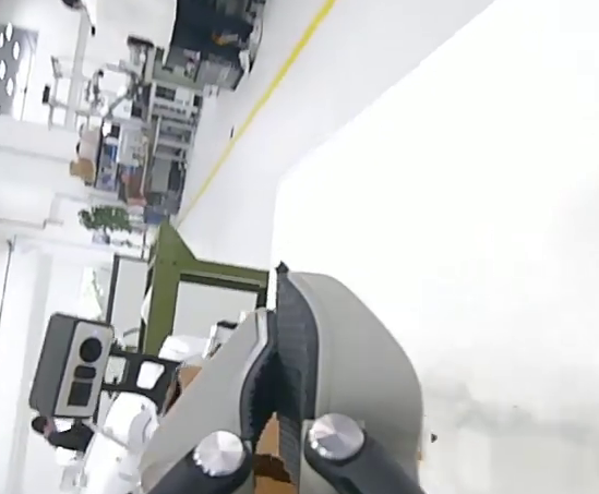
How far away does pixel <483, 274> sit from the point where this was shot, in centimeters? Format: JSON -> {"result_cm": 36.9}
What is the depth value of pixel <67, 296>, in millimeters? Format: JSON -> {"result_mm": 6070}
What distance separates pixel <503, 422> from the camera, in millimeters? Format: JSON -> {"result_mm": 326}
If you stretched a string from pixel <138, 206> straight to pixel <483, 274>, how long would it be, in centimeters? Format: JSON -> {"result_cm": 481.7}
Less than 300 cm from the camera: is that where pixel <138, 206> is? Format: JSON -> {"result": false}
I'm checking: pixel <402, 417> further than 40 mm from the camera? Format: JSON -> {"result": true}
